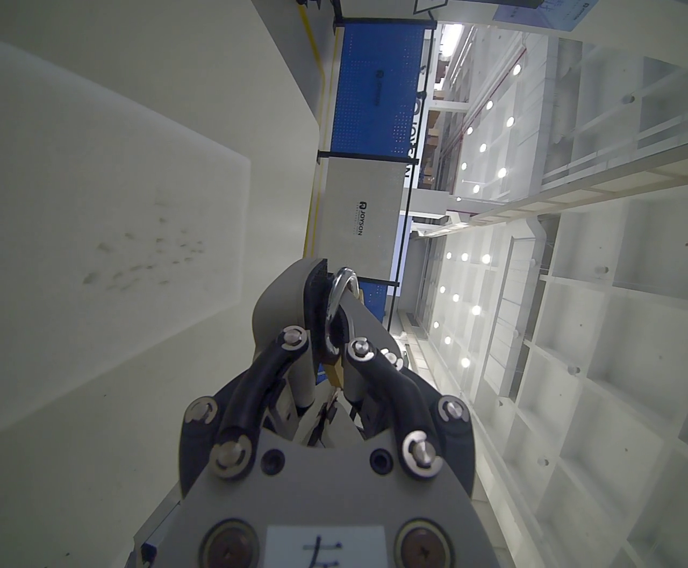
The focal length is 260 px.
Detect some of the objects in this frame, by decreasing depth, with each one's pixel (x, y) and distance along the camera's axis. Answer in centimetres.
1. blue perforated panel: [375, 295], 307.8 cm
2. white partition panel: [362, 202], 280.1 cm
3. blue perforated panel: [377, 86], 261.0 cm

